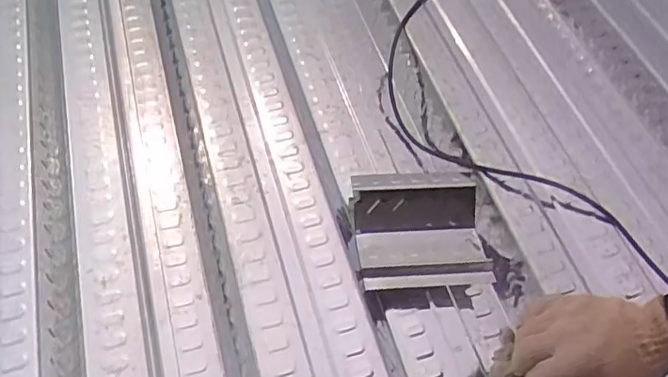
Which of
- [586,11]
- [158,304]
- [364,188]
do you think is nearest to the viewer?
[158,304]

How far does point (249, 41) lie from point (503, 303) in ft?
1.518

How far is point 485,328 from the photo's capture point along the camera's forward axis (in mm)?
650

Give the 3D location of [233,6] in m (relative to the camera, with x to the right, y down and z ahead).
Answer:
(-0.135, -0.245, 0.743)

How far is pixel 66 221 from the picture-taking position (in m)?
0.651

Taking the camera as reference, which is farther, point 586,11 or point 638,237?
point 586,11

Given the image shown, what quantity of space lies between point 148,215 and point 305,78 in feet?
0.966

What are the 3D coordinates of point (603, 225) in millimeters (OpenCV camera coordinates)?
(332, 46, 681)

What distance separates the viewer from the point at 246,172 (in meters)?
0.671

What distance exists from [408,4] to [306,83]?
0.621 feet

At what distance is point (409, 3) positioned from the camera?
809mm

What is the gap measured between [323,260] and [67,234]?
0.985 ft

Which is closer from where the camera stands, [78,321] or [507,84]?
[78,321]

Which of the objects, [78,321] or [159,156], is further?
[159,156]

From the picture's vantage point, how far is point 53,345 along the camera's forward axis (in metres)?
0.565

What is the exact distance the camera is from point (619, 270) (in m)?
0.649

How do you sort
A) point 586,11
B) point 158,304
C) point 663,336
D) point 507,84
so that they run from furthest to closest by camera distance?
point 586,11 > point 507,84 > point 158,304 > point 663,336

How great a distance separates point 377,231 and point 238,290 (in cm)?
18.8

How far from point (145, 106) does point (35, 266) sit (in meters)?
0.261

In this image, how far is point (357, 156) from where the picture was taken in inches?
29.72

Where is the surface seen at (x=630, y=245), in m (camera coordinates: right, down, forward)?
(0.358, 0.069, 0.667)

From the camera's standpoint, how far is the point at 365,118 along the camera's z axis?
783 millimetres

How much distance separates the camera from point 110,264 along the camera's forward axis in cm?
64.5
